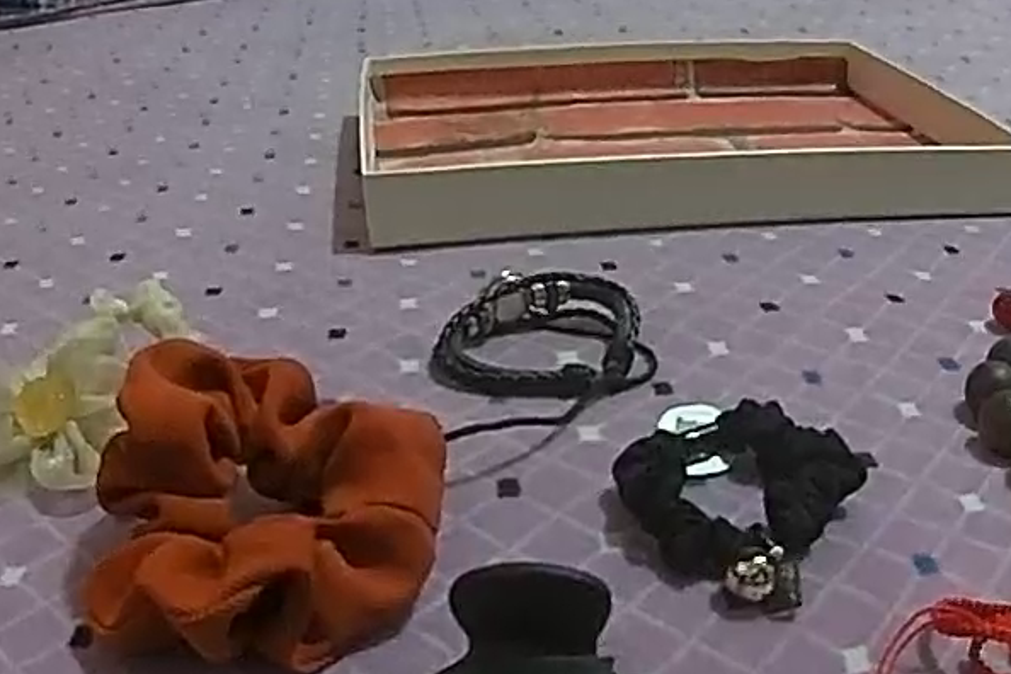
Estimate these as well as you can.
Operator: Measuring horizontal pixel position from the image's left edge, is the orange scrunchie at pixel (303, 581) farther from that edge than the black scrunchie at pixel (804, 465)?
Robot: No
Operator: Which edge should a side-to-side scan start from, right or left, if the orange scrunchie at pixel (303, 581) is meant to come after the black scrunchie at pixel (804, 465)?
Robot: Right
